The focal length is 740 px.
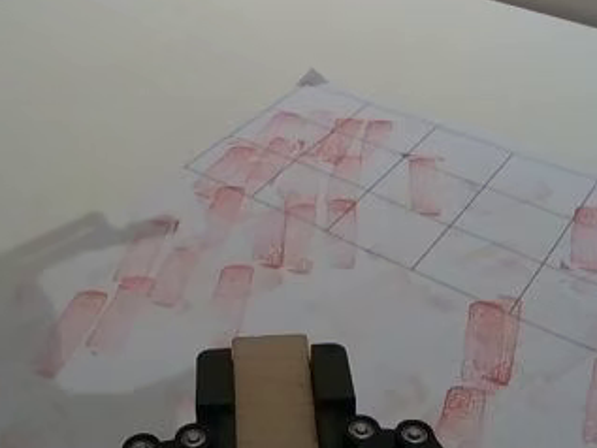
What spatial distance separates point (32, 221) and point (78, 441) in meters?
0.113

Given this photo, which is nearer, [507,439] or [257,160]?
[507,439]

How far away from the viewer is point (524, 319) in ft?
0.875

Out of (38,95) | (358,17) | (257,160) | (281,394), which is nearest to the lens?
(281,394)

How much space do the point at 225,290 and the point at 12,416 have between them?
0.085 metres

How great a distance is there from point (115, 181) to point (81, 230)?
34 millimetres

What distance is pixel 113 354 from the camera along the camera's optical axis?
25.0 centimetres

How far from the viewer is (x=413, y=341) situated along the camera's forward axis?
0.258 metres

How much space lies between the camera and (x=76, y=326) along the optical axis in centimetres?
26.0

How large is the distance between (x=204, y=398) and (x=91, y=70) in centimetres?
29.4

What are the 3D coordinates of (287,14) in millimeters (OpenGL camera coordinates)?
(-7, 132, -457)

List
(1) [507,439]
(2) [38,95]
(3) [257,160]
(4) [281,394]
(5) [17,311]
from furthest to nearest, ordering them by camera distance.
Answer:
(2) [38,95] → (3) [257,160] → (5) [17,311] → (1) [507,439] → (4) [281,394]

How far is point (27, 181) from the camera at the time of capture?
0.325m

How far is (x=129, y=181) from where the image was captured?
12.81 inches

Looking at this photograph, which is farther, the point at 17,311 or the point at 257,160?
the point at 257,160

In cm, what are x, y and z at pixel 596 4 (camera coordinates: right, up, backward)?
(17.4, 12.9, -43.8)

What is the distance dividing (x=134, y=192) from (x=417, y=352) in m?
0.140

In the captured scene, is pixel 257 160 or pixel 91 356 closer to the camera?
pixel 91 356

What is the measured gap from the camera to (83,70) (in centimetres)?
40.4

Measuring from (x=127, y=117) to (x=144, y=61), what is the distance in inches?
2.39

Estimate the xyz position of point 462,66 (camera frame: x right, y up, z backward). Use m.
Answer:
(0.088, 0.086, -0.404)

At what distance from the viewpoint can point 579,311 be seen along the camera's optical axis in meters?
0.271

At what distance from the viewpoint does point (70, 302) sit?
26.9 centimetres
